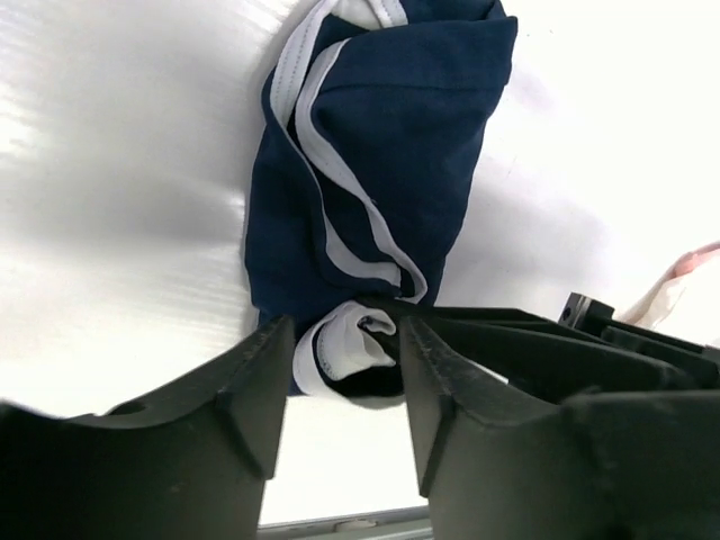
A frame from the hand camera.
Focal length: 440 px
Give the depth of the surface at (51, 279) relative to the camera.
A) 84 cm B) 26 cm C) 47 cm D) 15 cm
D
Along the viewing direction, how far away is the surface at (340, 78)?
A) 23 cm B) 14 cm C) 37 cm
B
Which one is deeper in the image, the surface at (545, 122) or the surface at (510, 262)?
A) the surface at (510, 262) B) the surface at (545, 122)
A
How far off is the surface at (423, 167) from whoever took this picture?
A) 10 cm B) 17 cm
B
